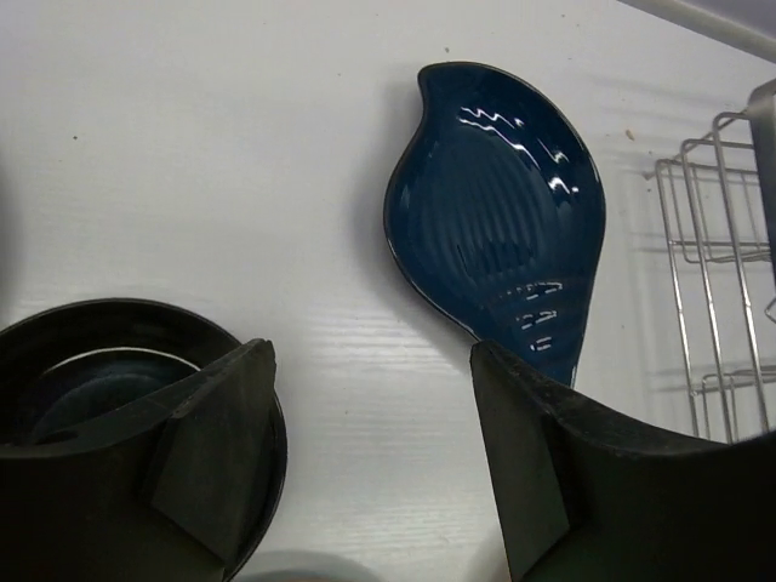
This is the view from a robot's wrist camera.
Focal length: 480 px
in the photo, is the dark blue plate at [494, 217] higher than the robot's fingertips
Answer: yes
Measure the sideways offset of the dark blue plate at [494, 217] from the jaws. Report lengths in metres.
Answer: 0.072 m to the right
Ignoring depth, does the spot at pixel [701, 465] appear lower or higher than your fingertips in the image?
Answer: lower
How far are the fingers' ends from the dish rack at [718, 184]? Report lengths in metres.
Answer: around 0.423 m
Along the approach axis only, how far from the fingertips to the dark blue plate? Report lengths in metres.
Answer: around 0.150 m
